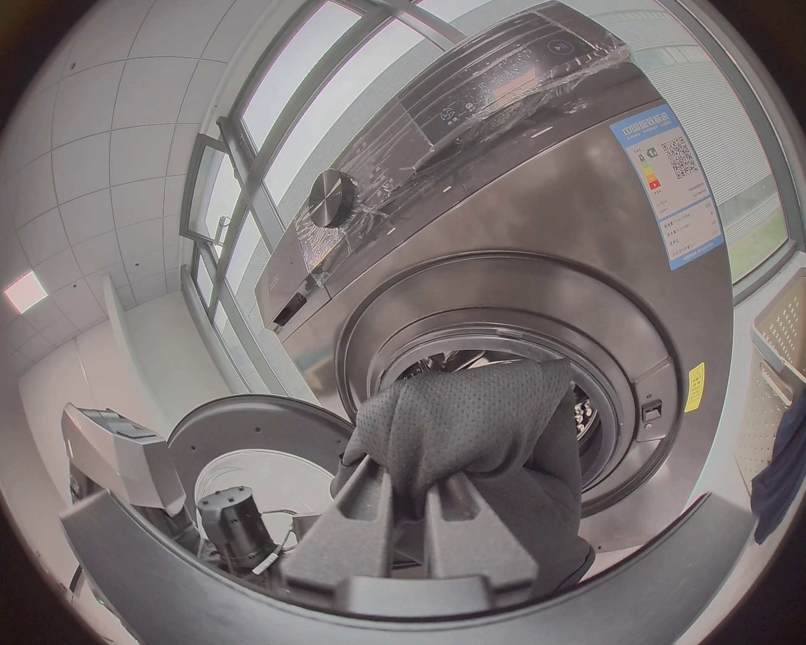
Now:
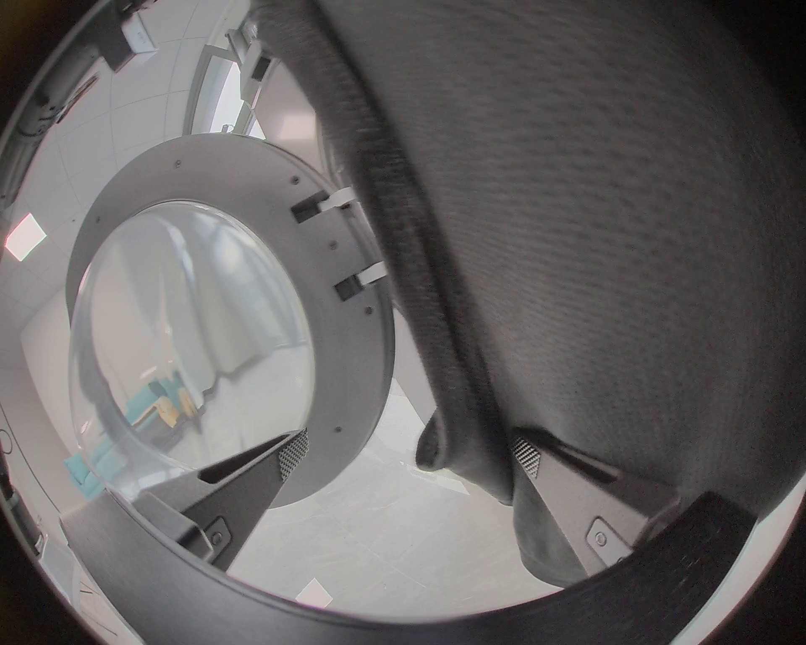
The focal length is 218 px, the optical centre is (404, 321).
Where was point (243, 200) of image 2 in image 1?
[311, 453]
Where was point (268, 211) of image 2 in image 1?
[326, 457]
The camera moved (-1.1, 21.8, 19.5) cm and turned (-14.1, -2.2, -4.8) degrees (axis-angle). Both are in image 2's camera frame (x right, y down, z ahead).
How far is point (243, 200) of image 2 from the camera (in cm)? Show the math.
Match in image 1: (311, 453)
Lens distortion: too large to triangulate
Depth ≈ 14.4 cm
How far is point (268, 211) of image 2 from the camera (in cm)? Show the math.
Match in image 1: (326, 457)
Lens distortion: too large to triangulate
Depth ≈ 15.2 cm
